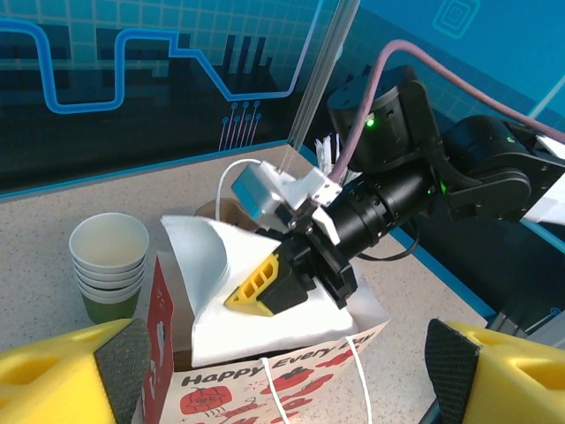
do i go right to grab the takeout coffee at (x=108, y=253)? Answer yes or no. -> no
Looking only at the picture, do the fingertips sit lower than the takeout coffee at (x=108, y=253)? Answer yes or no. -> yes
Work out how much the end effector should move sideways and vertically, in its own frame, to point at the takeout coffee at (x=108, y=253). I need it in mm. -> 228 left, 171 down
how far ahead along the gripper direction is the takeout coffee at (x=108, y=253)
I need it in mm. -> 291
